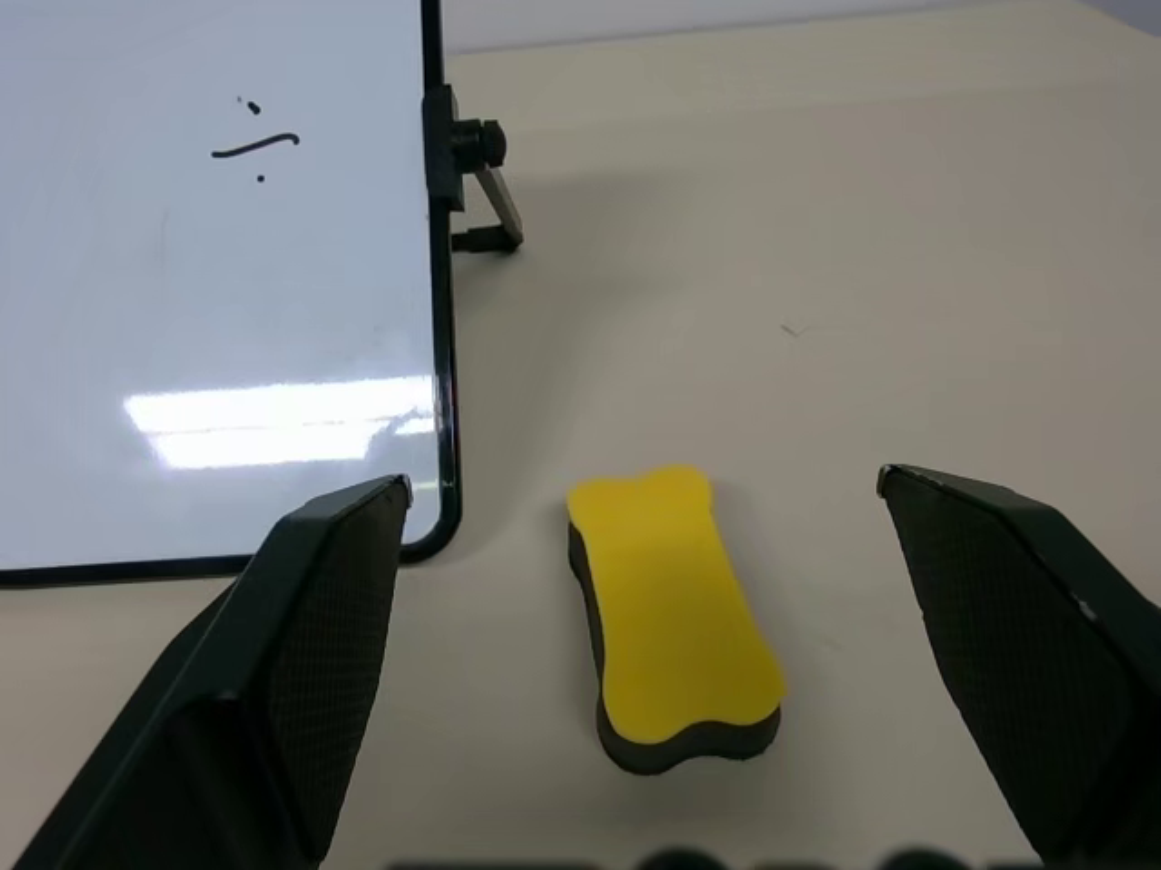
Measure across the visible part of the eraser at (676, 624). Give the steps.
True size: about 6.7 cm
Endpoints: (650, 471), (700, 757)
Size in pixels = sqrt((700 - 650)^2 + (757 - 471)^2) = 290 px
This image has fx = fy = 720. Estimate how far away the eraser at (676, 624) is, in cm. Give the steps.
Depth = focal length * true size / size in pixels = 720 * 6.7 / 290 = 16.6 cm
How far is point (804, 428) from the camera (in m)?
0.216
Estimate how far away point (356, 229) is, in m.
0.200
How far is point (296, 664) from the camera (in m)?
0.066
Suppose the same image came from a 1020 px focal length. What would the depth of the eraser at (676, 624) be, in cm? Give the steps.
Depth = focal length * true size / size in pixels = 1020 * 6.7 / 290 = 23.6 cm
